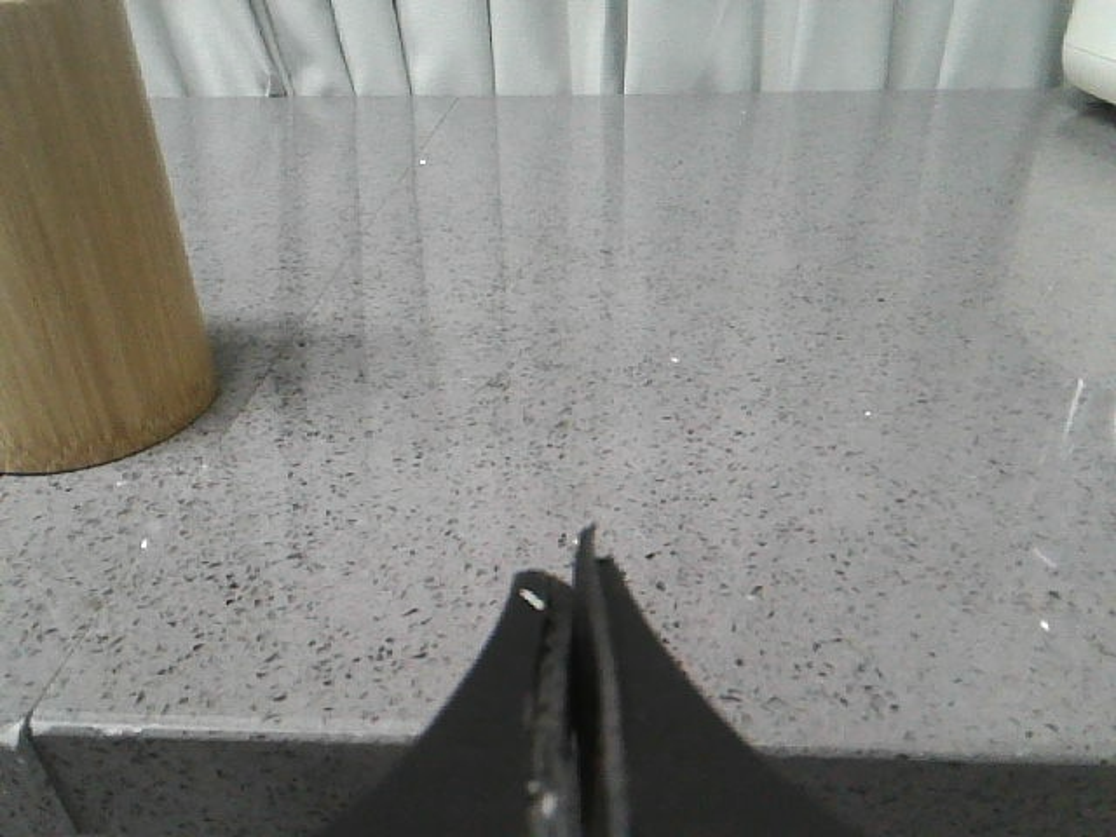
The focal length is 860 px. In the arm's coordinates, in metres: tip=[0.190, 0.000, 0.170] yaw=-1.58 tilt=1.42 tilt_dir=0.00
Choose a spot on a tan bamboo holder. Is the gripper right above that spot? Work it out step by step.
Tan bamboo holder: pixel (89, 244)
Spot straight below the gripper: below the image
Error right in the image ≈ -0.129 m
Error up in the image ≈ 0.141 m
Image right, in the arm's axes = (cos(yaw), sin(yaw)) = (cos(-1.58), sin(-1.58)) = (-0.009, -1.000)
Image up, in the arm's axes = (-sin(yaw), cos(yaw)) = (1.000, -0.009)
Move = error right × image right + error up × image up = -0.129 × (-0.009, -1.000) + 0.141 × (1.000, -0.009) = (0.142, 0.128) m
Target = tip + move = (0.190, 0.000) + (0.142, 0.128) = (0.332, 0.128) m
Length of the move = √(0.142² + 0.128²) = 0.191 m
Lined up (within 0.02 m)? 0.191 ≥ 0.02, so no
